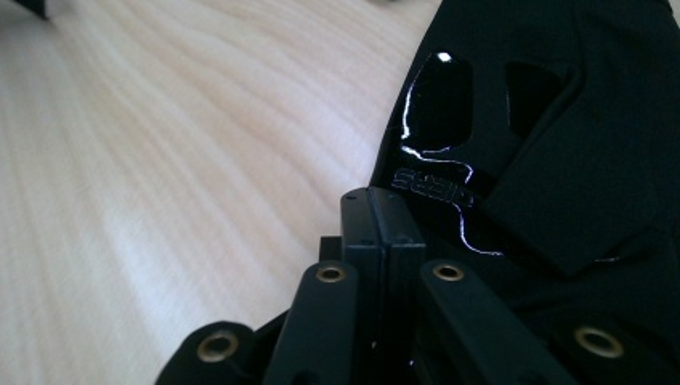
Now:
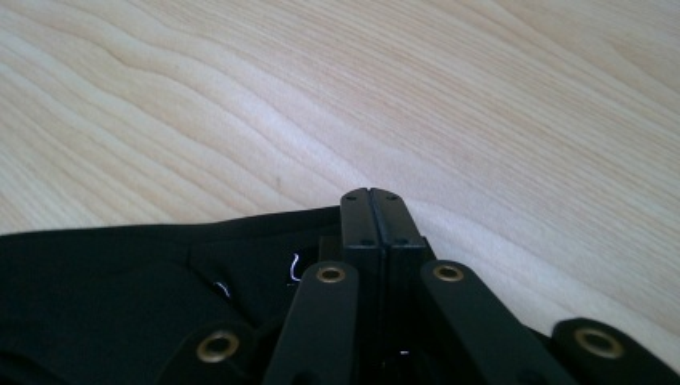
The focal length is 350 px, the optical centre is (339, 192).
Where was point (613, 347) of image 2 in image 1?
on the gripper
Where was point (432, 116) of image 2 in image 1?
out of view
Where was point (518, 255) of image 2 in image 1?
out of view
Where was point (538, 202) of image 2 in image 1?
out of view
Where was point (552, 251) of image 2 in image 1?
out of view
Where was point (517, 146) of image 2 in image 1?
out of view
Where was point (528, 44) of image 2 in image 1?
out of view
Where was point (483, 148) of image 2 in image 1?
out of view
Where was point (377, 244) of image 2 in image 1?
on the gripper
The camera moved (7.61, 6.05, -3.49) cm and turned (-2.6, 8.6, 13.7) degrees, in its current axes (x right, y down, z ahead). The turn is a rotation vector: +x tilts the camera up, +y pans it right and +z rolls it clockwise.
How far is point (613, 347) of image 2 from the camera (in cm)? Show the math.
In image 1: it moves with the camera, so can't triangulate
Depth ≈ 5.2 cm
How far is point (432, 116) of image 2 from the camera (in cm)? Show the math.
In image 1: out of view, so can't triangulate
Depth ≈ 14.0 cm
